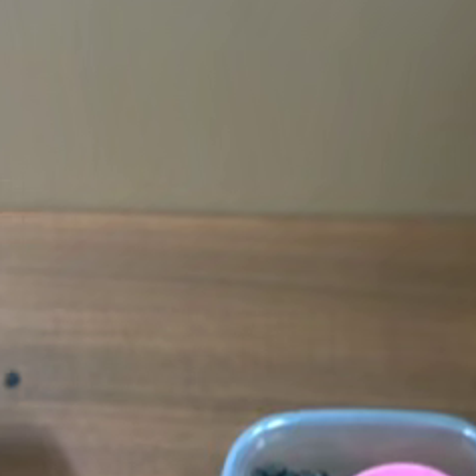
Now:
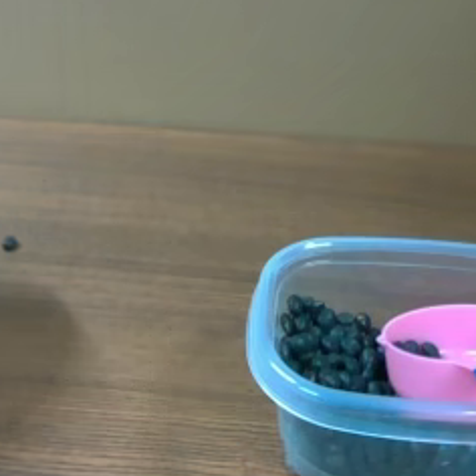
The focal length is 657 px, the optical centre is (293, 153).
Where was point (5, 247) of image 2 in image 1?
[7, 382]
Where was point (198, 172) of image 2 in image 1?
[182, 271]
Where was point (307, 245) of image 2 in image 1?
[268, 425]
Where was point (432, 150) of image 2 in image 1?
[405, 224]
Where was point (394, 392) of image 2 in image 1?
out of view
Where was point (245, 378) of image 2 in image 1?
out of view
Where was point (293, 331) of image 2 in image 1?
out of view
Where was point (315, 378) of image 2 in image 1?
out of view
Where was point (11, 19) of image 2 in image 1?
out of view
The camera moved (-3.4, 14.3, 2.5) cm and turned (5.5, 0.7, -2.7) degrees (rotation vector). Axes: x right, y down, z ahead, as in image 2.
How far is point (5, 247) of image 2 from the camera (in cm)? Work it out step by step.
Match in image 1: (7, 382)
Lens distortion: small
Without the rotation = (7, 382) rotated by (-5.5, -0.7, 2.7) degrees = (-26, 442)
Disparity in y = 442 − 247 = 195 px
Pixels from centre = 442 − 153 = 289 px
Depth = (focal length × move down − pixels from centre × move ahead) / disparity = (657 × 14.3 − 289 × 2.5) / 195 = (9395.1 − 722.5) / 195 = 8672.6 / 195 = 44.5 cm
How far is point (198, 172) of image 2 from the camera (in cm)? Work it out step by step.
Match in image 1: (182, 271)
Lens distortion: small
Without the rotation = (182, 271) rotated by (-5.5, -0.7, 2.7) degrees = (164, 332)
Disparity in y = 332 − 172 = 160 px
Pixels from centre = 332 − 153 = 179 px
Depth = (focal length × move down − pixels from centre × move ahead) / disparity = (657 × 14.3 − 179 × 2.5) / 160 = (9395.1 − 447.5) / 160 = 8947.6 / 160 = 55.9 cm
